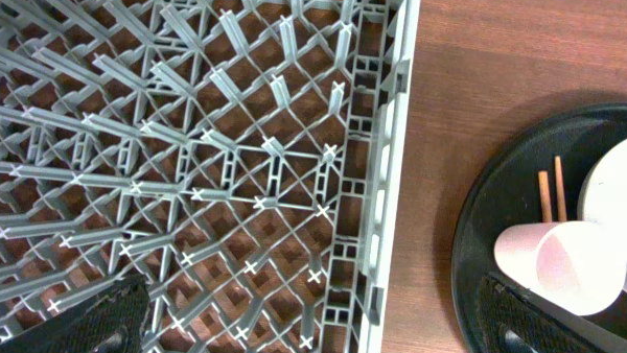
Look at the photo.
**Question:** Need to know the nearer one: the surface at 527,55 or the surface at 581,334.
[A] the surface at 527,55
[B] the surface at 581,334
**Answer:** [B] the surface at 581,334

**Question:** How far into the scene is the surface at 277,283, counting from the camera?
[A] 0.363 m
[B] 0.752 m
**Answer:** [A] 0.363 m

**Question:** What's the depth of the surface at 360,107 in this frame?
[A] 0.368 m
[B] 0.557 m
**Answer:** [A] 0.368 m

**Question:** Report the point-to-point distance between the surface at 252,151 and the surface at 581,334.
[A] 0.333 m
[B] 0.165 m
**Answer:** [A] 0.333 m

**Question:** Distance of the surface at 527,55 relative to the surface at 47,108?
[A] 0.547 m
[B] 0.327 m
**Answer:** [A] 0.547 m

